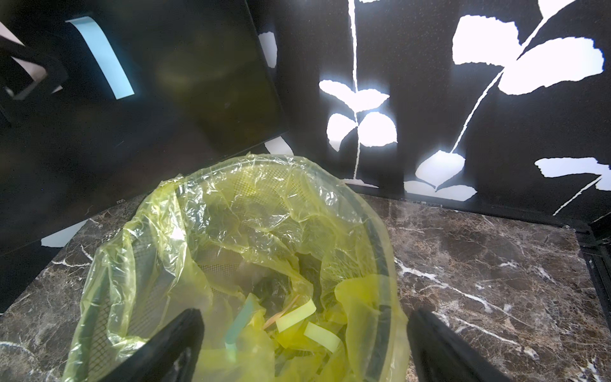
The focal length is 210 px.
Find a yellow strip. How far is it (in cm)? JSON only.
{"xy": [306, 309], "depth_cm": 34.4}
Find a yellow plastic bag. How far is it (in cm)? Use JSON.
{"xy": [257, 228], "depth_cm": 30.4}
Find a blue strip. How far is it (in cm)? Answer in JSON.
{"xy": [96, 40], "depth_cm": 21.6}
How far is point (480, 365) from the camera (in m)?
0.061
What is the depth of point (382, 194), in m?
0.512
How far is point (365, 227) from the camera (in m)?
0.171
